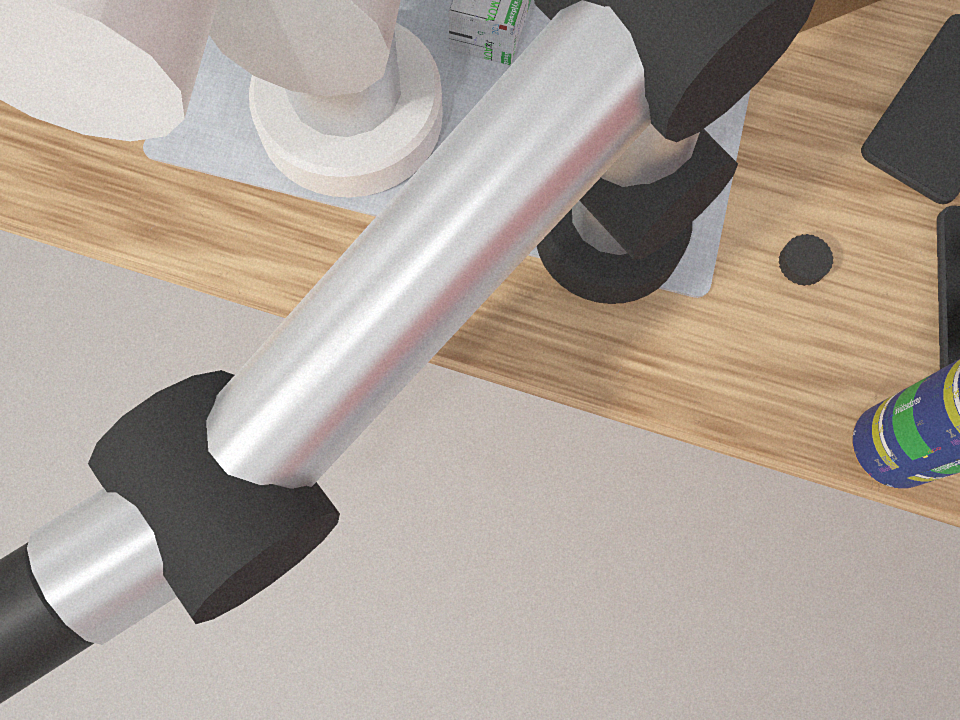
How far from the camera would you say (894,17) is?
0.625 meters

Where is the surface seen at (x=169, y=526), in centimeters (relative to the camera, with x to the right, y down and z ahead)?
(-12.2, 6.5, 33.9)

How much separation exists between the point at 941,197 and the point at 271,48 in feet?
1.435

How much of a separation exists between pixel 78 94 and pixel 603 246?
292 millimetres

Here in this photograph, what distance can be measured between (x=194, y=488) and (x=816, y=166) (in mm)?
460

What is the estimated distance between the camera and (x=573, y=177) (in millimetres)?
327

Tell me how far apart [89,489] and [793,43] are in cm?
115.1

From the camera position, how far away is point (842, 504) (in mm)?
1325

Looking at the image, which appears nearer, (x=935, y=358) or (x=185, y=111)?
(x=185, y=111)

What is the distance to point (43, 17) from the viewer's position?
1.003ft

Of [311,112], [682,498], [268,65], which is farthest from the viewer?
[682,498]

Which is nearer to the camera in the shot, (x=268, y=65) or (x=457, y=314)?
(x=457, y=314)

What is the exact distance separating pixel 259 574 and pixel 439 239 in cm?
16.1

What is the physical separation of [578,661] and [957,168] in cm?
89.4

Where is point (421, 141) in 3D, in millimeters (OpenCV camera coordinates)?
(-37, -139, 549)

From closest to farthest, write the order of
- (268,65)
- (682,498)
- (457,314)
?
(457,314)
(268,65)
(682,498)

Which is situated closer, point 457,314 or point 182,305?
point 457,314

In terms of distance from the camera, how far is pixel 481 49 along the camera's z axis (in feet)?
1.951

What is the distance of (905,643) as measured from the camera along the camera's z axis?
126.5cm

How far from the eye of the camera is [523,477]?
1328mm

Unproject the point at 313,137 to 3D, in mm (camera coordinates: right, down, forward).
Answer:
(-105, -140, 544)

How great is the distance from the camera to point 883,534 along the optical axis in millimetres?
1312

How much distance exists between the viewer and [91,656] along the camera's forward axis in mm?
1238
